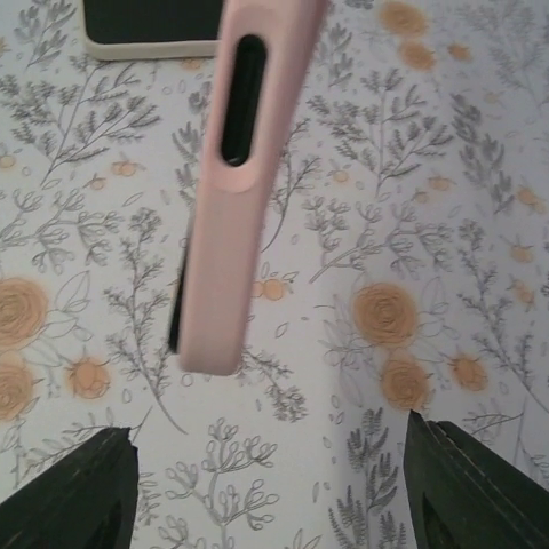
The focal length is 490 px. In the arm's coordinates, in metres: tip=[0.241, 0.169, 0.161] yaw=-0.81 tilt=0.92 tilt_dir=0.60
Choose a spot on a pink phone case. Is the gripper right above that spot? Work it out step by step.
Pink phone case: pixel (233, 191)
Where the gripper would land: (219, 493)
Error right in the image ≈ -0.014 m (measured in the arm's xy plane; from this camera angle, the point appears right of the landing spot)
Error up in the image ≈ 0.036 m
Image right, in the arm's axes = (cos(yaw), sin(yaw)) = (cos(-0.81), sin(-0.81)) = (0.689, -0.724)
Image up, in the arm's axes = (-sin(yaw), cos(yaw)) = (0.724, 0.689)
Move = error right × image right + error up × image up = -0.014 × (0.689, -0.724) + 0.036 × (0.724, 0.689) = (0.016, 0.035) m
Target = tip + move = (0.241, 0.169) + (0.016, 0.035) = (0.257, 0.204) m
Length of the move = √(0.016² + 0.035²) = 0.038 m
Lined up (within 0.02 m)? 0.038 ≥ 0.02, so no
